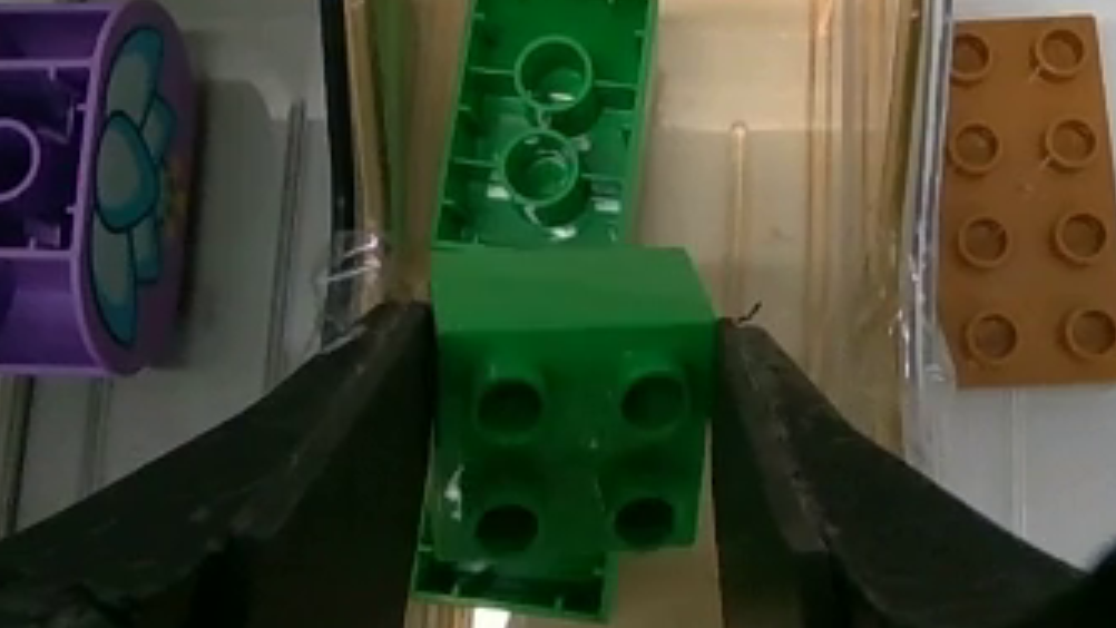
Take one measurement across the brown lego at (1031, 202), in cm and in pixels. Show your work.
Real span ≈ 6.1 cm
Edge pixels: (1023, 22), (1039, 382)
Span in pixels = √((1039 − 1023)² + (382 − 22)²) = 360 px
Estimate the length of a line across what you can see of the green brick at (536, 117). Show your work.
Real span ≈ 3.1 cm
Edge pixels: (455, 109), (641, 129)
Span in pixels = √((641 − 455)² + (129 − 109)²) = 187 px
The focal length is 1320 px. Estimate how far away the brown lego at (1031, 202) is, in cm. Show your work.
Depth = focal length × real span ÷ span in pixels = 1320 × 6.1 ÷ 360 = 22.4 cm
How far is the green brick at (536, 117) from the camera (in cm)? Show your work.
Depth = focal length × real span ÷ span in pixels = 1320 × 3.1 ÷ 187 = 21.9 cm
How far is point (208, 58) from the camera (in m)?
0.245
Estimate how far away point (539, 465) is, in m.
0.138
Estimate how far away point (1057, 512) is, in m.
0.218
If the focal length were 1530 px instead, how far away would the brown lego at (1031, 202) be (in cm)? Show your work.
Depth = focal length × real span ÷ span in pixels = 1530 × 6.1 ÷ 360 = 25.9 cm
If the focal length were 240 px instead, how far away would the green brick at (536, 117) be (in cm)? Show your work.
Depth = focal length × real span ÷ span in pixels = 240 × 3.1 ÷ 187 = 4.0 cm
